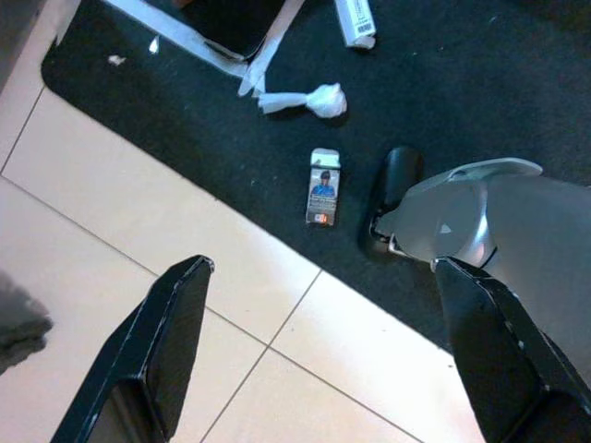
Q1. Is distance camera to pixel (380, 322) smaller than 1.3 m? Reply YES or NO.
A1. YES

Q2. Estimate the true distance between pixel (257, 359) and pixel (334, 397). In metres, please.
A2. around 0.16 m

Q3. Not the pixel distance, the real one: how far is pixel (350, 361) from pixel (202, 271), in metres?
A3. around 0.63 m

Q4. Give the 3D distance separating pixel (261, 58) and pixel (380, 322). In metres, please.
A4. around 0.50 m

Q5. Depth-wise, which is further back, pixel (350, 361) or pixel (202, 271)?
A5. pixel (350, 361)

Q6. How far does pixel (261, 58) lie from the point of view of this shot, in metres?
A6. around 0.61 m

